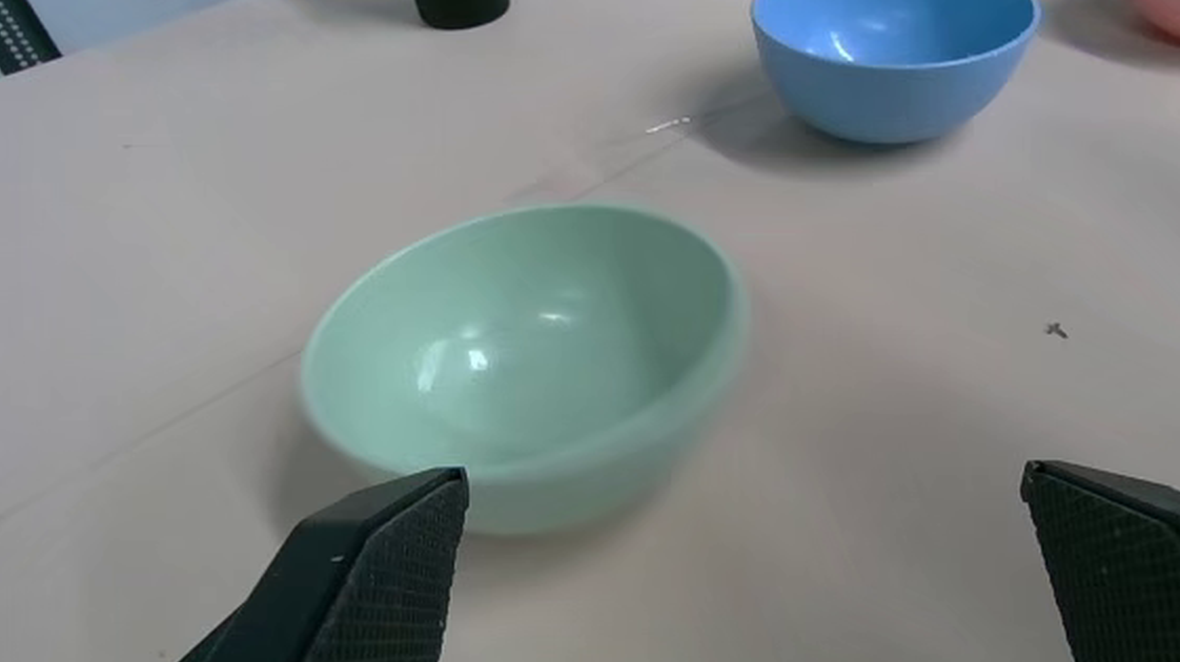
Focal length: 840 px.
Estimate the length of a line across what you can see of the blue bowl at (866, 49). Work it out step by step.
Physical size ≈ 11.0 cm
Endpoints: (760, 49), (1023, 49)
Size in pixels = 1023 − 760 = 263 px
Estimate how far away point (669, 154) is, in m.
0.412
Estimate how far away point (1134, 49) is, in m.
0.439
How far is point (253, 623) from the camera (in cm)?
6.4
